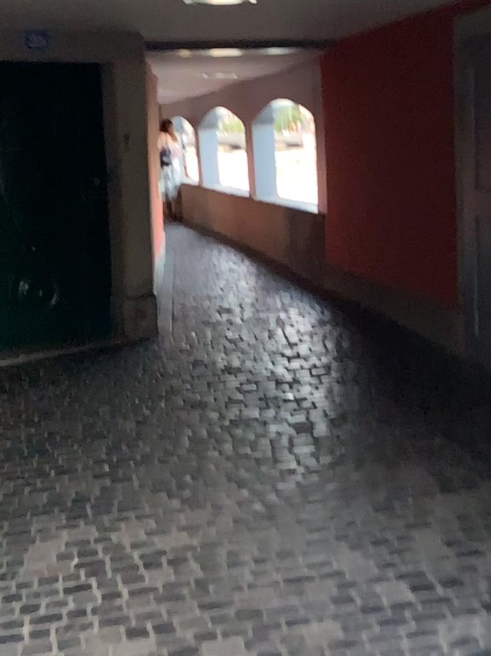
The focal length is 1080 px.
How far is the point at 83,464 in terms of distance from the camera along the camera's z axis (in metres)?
4.78

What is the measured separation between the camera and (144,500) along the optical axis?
169 inches

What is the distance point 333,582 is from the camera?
3467mm

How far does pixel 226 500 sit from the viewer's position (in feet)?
14.0
